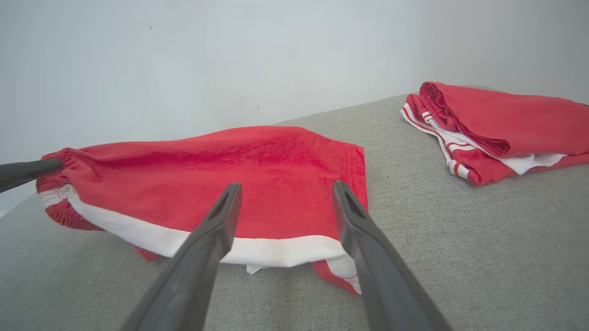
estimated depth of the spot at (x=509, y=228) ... 166 millimetres
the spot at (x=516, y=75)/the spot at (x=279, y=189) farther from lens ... the spot at (x=516, y=75)
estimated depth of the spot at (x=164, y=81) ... 570 millimetres
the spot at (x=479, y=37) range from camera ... 514 millimetres
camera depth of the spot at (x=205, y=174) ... 239 millimetres
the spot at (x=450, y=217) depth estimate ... 184 millimetres
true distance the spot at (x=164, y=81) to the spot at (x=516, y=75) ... 903 millimetres
